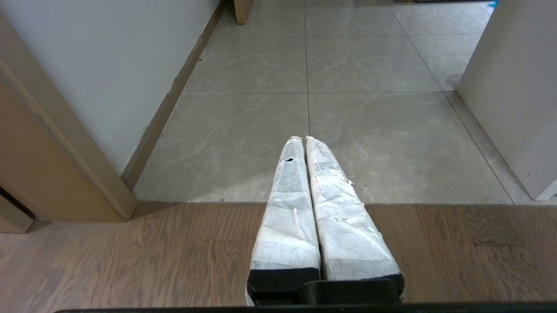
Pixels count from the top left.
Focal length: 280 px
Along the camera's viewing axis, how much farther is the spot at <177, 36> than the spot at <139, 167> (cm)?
I'd say 33.8 cm.

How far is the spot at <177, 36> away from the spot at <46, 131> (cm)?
They're about 89.6 cm apart.

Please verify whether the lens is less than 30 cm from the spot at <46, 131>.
Nope.

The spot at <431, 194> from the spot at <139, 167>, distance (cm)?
Roughly 97.1 cm.

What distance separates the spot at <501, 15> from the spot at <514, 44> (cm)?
About 14.0 cm, straight-line.

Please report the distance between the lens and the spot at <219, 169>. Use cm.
The spot at <219, 169> sits about 99.6 cm away.

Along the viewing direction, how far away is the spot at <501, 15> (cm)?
Maybe 98.1 cm.

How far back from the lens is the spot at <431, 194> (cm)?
It's about 88.4 cm away.

